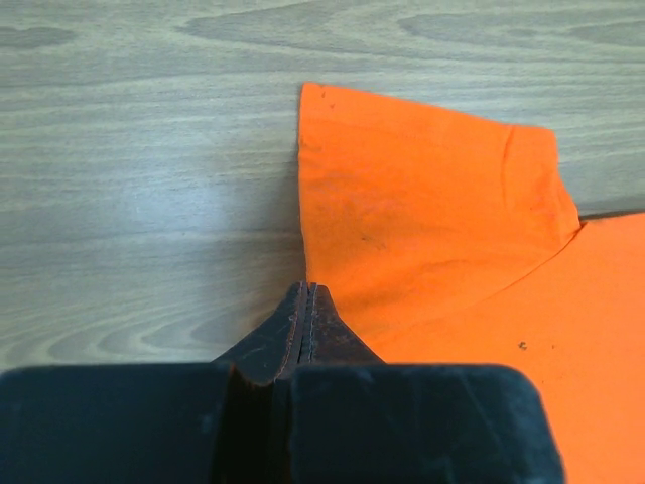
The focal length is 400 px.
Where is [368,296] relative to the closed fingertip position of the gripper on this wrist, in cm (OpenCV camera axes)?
(3.2, 1.4, 9.1)

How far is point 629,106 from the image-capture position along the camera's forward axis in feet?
0.86

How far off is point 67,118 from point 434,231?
214 millimetres

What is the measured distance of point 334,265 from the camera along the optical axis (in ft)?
0.78

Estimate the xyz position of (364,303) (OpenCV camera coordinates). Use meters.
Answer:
(0.024, 0.034, 0.240)

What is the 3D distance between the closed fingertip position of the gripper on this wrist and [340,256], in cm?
8.9

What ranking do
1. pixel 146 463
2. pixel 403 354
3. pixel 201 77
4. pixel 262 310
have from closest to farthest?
pixel 146 463 → pixel 201 77 → pixel 262 310 → pixel 403 354

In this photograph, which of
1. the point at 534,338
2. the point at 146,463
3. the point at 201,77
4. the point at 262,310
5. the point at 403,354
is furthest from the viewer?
the point at 534,338

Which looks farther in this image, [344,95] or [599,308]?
[599,308]

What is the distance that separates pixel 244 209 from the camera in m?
0.23

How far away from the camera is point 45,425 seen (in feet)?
0.10

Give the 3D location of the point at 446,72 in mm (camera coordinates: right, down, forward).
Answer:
(73, -105, 234)

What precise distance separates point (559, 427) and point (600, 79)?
24.9cm

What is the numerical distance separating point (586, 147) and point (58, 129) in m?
0.32

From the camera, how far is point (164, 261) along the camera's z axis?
8.69 inches

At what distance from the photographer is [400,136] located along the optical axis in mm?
235

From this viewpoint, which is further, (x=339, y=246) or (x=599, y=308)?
(x=599, y=308)

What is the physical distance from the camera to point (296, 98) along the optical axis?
8.69 inches

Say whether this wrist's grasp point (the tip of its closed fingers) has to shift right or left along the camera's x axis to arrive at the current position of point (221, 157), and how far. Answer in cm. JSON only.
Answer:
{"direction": "left", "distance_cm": 5.2}

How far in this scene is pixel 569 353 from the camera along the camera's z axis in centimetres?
28.6

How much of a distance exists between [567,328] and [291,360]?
275 millimetres

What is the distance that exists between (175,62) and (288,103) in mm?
62

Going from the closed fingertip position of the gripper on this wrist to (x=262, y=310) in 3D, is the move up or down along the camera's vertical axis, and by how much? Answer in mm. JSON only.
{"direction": "down", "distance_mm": 21}

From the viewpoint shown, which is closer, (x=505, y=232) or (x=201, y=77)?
(x=201, y=77)

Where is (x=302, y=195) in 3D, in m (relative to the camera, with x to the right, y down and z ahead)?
(-0.013, -0.030, 0.229)

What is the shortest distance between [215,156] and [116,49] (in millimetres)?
71

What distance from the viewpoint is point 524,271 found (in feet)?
0.86
